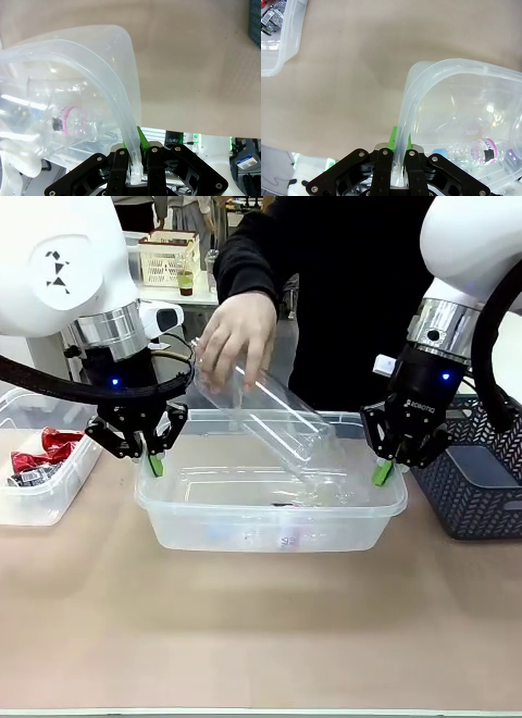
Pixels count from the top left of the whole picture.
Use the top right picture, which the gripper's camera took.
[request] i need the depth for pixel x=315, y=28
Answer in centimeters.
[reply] Approximately 25 centimetres.
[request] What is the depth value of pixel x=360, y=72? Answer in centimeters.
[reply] Approximately 29 centimetres.
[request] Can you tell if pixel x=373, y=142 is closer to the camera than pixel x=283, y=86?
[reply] Nope.
